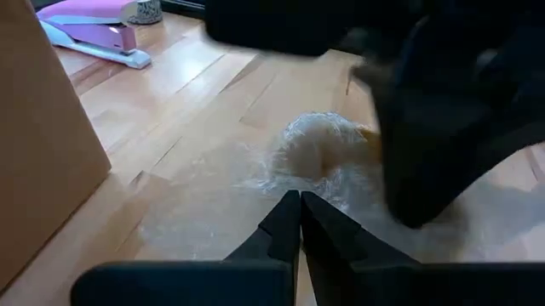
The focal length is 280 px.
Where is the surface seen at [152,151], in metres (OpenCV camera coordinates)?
(-0.118, -0.005, 0.264)

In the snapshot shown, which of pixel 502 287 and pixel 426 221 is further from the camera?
pixel 426 221

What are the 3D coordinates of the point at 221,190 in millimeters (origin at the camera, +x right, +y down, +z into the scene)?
(-46, 29, 238)

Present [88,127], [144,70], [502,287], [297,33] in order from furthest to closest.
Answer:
[144,70]
[88,127]
[297,33]
[502,287]

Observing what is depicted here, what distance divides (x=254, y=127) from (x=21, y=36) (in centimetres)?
19.6

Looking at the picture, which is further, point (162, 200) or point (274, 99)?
point (274, 99)

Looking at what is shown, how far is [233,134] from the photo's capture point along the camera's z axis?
11.48 inches

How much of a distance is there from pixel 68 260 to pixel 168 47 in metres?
0.341

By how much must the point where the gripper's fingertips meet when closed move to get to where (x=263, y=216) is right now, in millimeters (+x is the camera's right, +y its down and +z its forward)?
(-19, 29, 113)

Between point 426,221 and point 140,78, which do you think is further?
point 140,78

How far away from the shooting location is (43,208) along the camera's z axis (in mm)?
180

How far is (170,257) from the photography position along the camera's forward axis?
0.193 meters

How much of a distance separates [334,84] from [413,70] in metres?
0.307

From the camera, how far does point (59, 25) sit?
0.363 m

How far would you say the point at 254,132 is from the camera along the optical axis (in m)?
0.297

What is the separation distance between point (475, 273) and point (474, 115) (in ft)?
0.263

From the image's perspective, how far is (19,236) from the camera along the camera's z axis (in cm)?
16.8

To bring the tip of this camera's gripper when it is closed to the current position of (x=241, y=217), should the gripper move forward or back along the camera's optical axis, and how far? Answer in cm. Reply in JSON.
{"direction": "forward", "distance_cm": 11.1}

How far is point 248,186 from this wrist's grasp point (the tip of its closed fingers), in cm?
13.8

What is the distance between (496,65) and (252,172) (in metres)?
0.197

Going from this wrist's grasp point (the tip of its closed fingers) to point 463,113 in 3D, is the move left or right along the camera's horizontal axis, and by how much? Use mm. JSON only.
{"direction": "right", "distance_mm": 55}

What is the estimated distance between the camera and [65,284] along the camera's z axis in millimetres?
174

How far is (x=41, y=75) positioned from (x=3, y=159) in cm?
5.2

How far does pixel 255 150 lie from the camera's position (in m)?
0.277

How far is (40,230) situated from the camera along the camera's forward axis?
0.597ft

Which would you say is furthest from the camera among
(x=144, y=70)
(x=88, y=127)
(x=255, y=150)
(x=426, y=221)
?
(x=144, y=70)

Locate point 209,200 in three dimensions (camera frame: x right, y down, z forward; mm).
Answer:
(-54, 36, 230)
